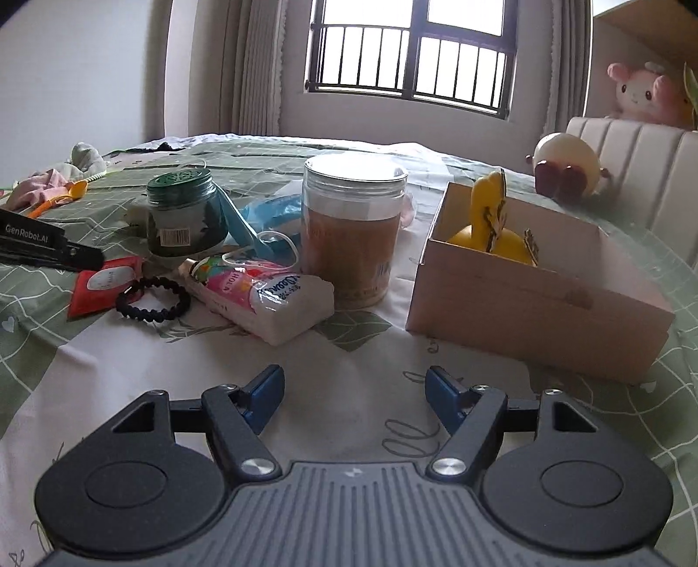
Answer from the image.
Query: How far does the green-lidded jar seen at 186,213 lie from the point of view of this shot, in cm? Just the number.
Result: 25.1
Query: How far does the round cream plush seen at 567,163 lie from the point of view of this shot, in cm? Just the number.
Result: 71.6
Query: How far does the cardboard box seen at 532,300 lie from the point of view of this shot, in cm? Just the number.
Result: 17.8
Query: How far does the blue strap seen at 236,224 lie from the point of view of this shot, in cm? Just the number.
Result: 26.0
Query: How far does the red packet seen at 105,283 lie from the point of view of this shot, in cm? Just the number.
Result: 21.1
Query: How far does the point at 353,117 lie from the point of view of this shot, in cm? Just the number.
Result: 196.2
